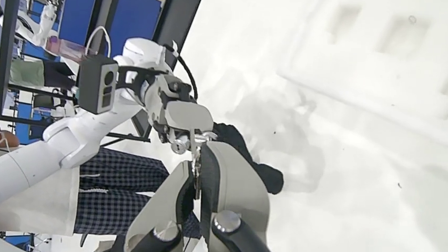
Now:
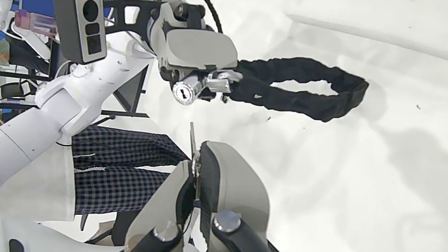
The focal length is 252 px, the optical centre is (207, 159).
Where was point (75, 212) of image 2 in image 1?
[73, 230]
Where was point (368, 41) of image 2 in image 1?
[356, 110]
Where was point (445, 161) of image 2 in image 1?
[423, 247]
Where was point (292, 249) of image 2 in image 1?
out of view
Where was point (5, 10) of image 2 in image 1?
[46, 29]
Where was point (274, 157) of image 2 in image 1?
hidden
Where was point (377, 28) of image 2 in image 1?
[362, 101]
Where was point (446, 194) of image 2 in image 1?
out of view
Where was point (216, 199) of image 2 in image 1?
on the gripper
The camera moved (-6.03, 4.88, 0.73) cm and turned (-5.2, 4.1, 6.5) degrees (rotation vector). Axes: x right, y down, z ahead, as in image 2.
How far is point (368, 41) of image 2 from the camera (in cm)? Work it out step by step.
Match in image 1: (356, 110)
Lens distortion: too large to triangulate
Estimated depth ~ 37.2 cm
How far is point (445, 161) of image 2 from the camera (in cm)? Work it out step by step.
Match in image 1: (423, 247)
Lens distortion: too large to triangulate
Estimated depth ~ 31.1 cm
